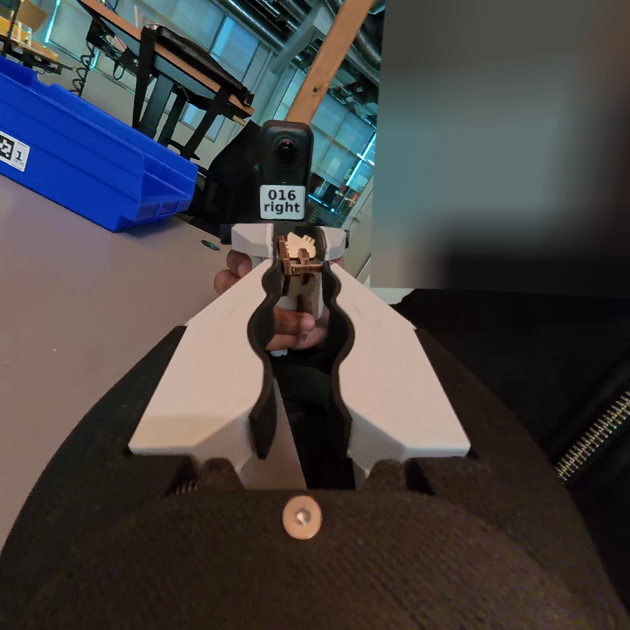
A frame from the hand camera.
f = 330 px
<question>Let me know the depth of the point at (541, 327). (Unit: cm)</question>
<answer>21.1 centimeters from the camera.</answer>
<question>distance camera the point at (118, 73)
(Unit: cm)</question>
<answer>It's 454.8 centimeters away.</answer>
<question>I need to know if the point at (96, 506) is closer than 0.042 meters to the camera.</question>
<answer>No</answer>
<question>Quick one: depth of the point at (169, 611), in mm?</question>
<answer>Roughly 44 millimeters from the viewpoint.</answer>
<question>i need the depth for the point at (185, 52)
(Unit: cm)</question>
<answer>Its depth is about 124.5 centimeters.</answer>
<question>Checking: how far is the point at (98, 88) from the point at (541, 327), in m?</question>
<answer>approx 6.595 meters</answer>
